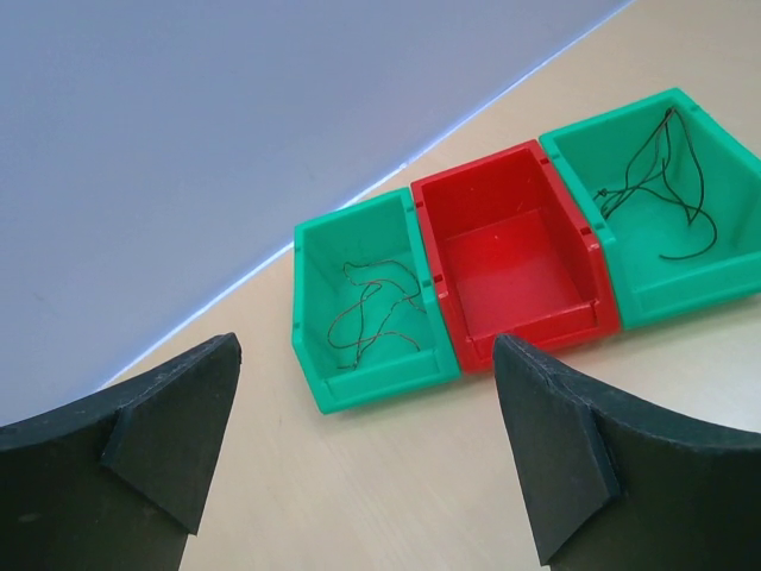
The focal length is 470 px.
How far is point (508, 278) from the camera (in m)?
0.425
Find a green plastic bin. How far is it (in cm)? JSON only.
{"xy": [656, 288], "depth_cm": 32.5}
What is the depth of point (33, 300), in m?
0.459
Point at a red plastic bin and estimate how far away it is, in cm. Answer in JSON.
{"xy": [514, 250], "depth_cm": 44.1}
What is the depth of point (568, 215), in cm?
34.8
